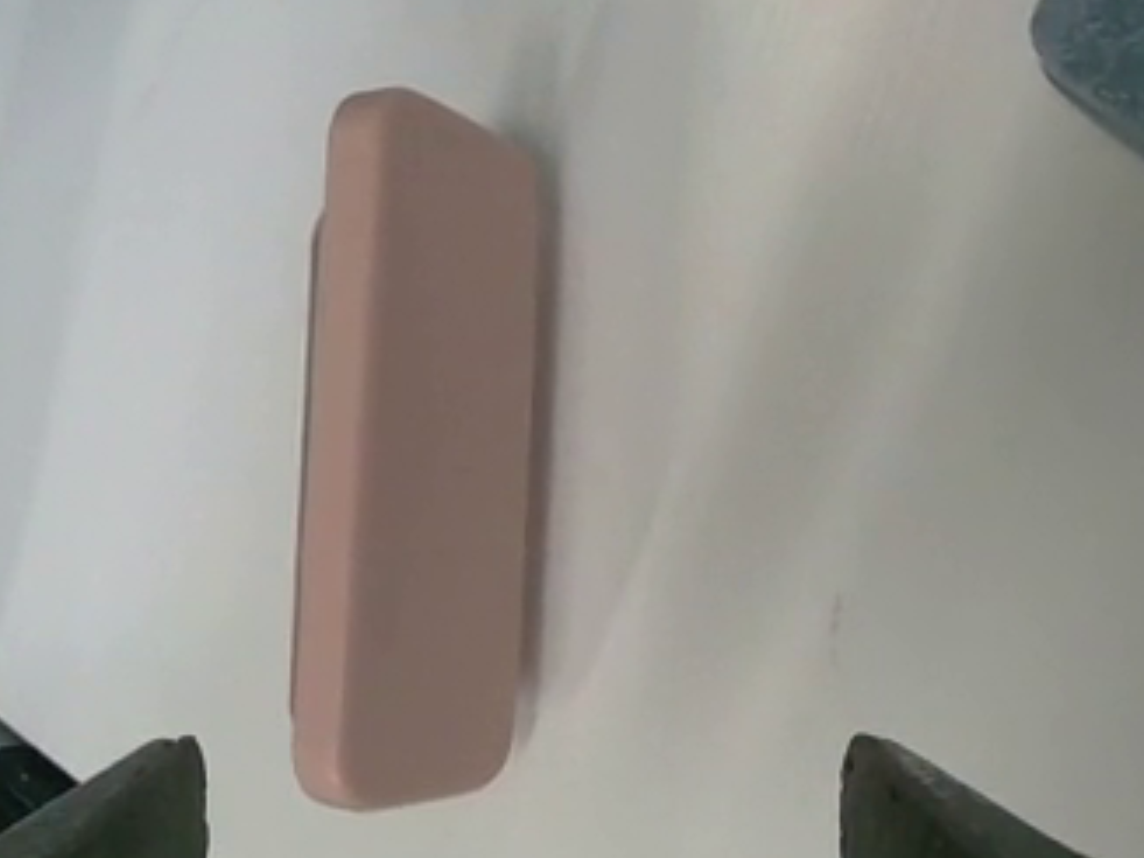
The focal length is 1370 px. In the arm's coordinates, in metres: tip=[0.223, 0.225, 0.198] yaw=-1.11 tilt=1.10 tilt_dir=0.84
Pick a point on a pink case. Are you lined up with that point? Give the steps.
Pink case: at (425, 260)
Spot straight below the gripper: (1025, 746)
Offset right in the image ≈ -0.108 m
Offset up in the image ≈ 0.109 m
Image right, in the arm's axes = (cos(yaw), sin(yaw)) = (cos(-1.11), sin(-1.11)) = (0.445, -0.896)
Image up, in the arm's axes = (-sin(yaw), cos(yaw)) = (0.896, 0.445)
Move = offset right × image right + offset up × image up = -0.108 × (0.445, -0.896) + 0.109 × (0.896, 0.445) = (0.050, 0.145) m
Goal = tip + move = (0.223, 0.225) + (0.050, 0.145) = (0.273, 0.370) m
Length of the move = √(0.050² + 0.145²) = 0.153 m
Lined up (within 0.02 m)? 0.153 ≥ 0.02, so no
